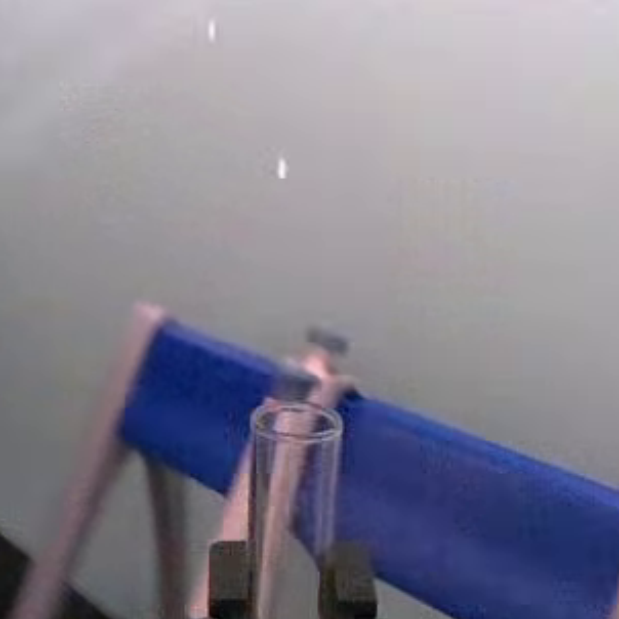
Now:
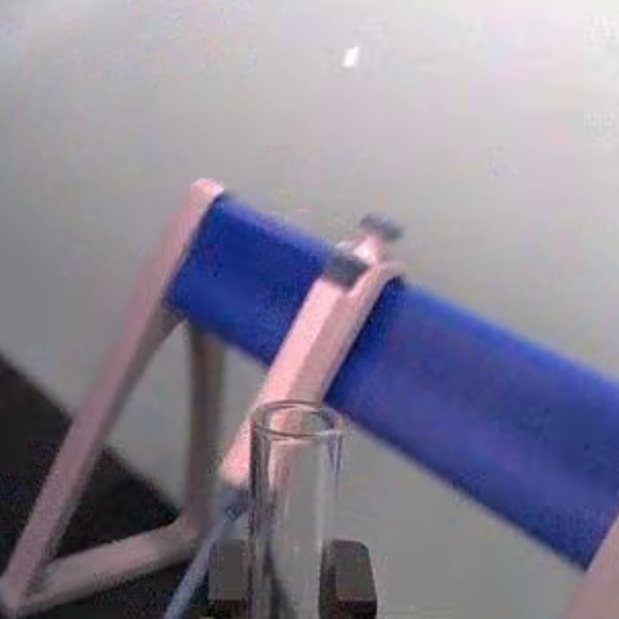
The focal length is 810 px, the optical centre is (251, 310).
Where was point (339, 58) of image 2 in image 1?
[271, 171]
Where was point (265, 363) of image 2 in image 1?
[222, 492]
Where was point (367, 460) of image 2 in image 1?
hidden
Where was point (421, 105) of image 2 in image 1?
[356, 213]
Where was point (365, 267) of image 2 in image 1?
[315, 381]
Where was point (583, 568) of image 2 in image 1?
out of view
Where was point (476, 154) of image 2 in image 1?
[416, 256]
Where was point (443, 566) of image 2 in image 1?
out of view
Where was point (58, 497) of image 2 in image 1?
out of view
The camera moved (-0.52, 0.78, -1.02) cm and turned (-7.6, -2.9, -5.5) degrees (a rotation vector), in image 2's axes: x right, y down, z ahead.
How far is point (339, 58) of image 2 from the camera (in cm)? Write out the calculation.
Same point in image 1: (271, 171)
Lens distortion: small
Without the rotation = (271, 171) rotated by (7.6, 2.9, 5.5) degrees = (332, 61)
Shift in x = 332 - 339 = -7 px, too small to triangulate
Estimated depth ~ 51.4 cm
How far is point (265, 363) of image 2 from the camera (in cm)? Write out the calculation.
Same point in image 1: (222, 492)
Lens distortion: small
Without the rotation = (222, 492) rotated by (7.6, 2.9, 5.5) degrees = (251, 380)
Shift in y = 380 - 363 = 17 px
Pixels from centre = 380 - 310 = 70 px
Depth = (focal length * move down - pixels from centre * move ahead) / shift = (810 * 0.78 - 70 * (-1.02)) / 17 = (631.8 - (-71.4)) / 17 = 703.2 / 17 = 41.4 cm
